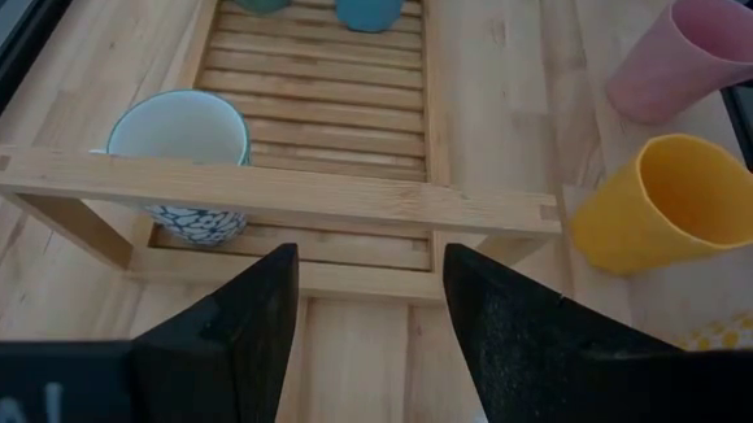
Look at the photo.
If the two vertical halves of the frame changed places, would the pink mug at x=688, y=60 be found to the left of the centre line?
A: no B: yes
B: yes
To centre the yellow-dotted mug at x=682, y=204 in the next shot, should the wrist yaw left or right?
A: right B: left
A: right
Going from the bottom of the image toward the top, which do you get to later: the pink mug at x=688, y=60 or the yellow-dotted mug at x=682, y=204?
A: the yellow-dotted mug B: the pink mug
B: the pink mug
Is the yellow-dotted mug at x=682, y=204 lost if only the left half of the frame is kept?
A: no B: yes
B: yes
